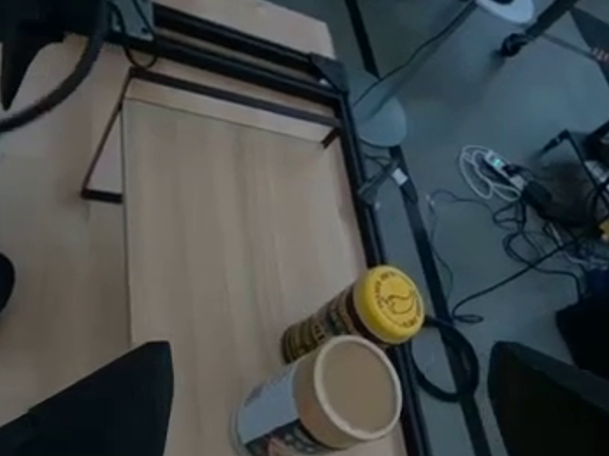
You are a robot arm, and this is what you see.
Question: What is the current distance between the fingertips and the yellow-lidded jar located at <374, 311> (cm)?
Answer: 24.9

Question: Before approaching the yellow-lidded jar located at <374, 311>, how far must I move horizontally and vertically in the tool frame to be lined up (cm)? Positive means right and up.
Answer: (4.9, -9.4)

